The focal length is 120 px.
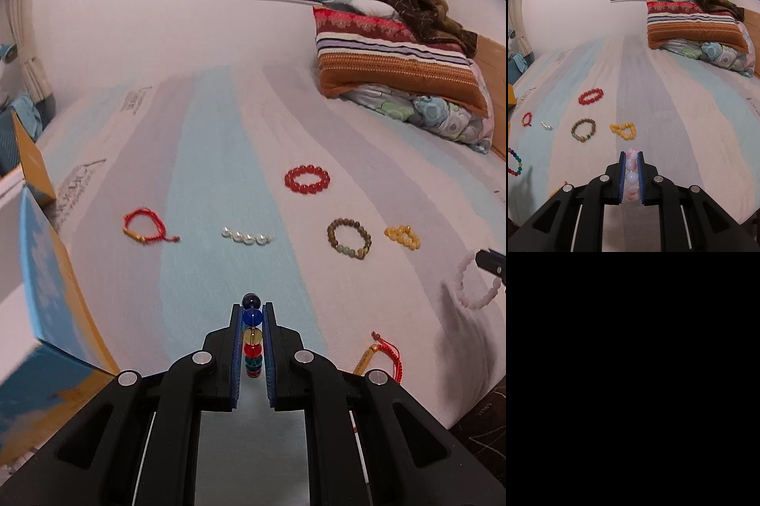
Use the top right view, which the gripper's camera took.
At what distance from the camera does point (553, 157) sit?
0.210m

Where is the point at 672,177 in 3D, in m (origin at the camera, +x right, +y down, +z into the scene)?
(0.066, 0.087, 0.184)

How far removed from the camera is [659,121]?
10.30 inches

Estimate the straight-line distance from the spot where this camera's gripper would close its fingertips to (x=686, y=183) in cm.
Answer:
11.7

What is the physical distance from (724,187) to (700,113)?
192 millimetres

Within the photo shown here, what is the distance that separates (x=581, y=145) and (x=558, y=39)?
124.9cm

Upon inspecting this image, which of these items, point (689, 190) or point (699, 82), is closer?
point (689, 190)

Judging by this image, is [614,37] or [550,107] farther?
[614,37]

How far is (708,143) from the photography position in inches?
8.58

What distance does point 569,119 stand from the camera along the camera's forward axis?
28.0 centimetres

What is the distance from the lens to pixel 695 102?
0.301 meters

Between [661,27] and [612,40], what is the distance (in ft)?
1.488

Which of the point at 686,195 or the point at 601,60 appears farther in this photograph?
the point at 601,60

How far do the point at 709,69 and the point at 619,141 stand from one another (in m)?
0.586

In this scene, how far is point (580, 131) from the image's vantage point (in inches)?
9.84

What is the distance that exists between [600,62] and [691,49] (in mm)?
555

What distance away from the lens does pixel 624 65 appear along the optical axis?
0.503 meters

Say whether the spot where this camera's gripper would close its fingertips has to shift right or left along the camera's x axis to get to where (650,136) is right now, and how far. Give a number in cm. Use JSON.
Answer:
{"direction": "right", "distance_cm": 3.4}

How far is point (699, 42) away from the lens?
512 mm

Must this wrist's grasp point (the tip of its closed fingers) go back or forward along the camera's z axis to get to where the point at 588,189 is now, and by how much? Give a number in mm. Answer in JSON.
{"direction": "back", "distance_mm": 68}

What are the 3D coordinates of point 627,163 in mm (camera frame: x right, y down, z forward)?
(-7, 39, 118)

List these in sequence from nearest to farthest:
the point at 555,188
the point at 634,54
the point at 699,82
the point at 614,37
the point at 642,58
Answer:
the point at 555,188 < the point at 699,82 < the point at 642,58 < the point at 634,54 < the point at 614,37

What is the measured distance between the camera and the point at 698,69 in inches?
18.49

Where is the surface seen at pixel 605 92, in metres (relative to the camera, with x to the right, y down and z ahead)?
(-0.086, -0.103, 0.350)

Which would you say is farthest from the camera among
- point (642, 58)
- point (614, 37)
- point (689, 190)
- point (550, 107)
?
point (614, 37)

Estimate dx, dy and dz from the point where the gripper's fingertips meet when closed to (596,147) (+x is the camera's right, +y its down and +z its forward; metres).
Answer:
(-0.073, 0.006, 0.097)

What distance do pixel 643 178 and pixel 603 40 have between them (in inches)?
44.78
